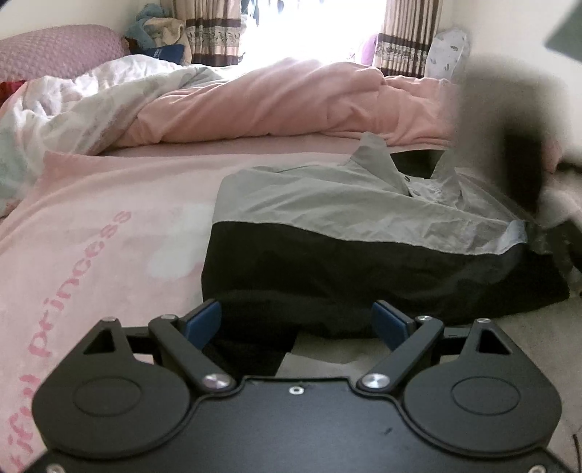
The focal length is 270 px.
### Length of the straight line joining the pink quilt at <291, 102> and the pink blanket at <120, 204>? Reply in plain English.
About 38.3 centimeters apart.

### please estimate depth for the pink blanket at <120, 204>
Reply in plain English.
I'd say 31.4 centimeters.

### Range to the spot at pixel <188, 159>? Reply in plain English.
Its depth is about 42.9 centimeters.

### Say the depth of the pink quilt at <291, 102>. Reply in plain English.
The camera is 51.2 centimeters from the pink quilt at <291, 102>.

